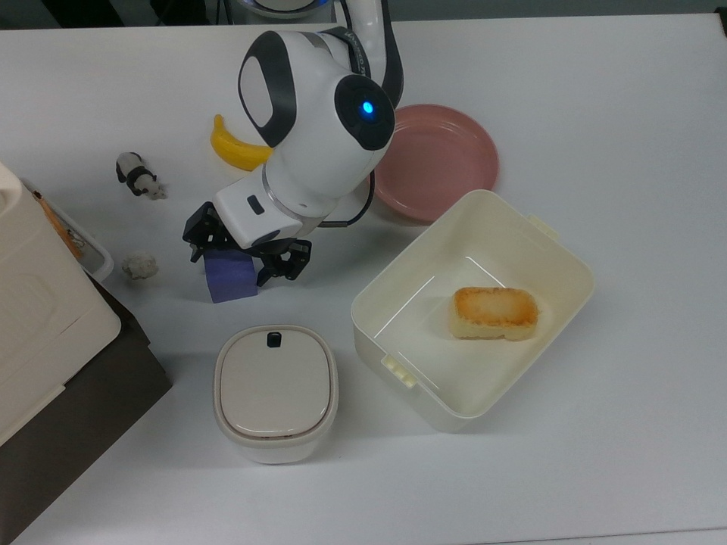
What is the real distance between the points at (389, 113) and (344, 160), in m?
0.063
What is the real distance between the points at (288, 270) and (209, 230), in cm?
10.9
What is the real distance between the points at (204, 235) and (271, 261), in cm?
8.8
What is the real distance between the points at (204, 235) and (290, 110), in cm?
24.7
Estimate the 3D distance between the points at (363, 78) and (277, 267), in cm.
30.2
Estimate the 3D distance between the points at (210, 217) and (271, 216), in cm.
11.6
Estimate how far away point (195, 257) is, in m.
0.845
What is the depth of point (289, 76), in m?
0.631
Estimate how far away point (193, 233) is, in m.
0.794
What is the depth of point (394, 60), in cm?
70.6
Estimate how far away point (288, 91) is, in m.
0.630
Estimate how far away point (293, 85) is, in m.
0.630
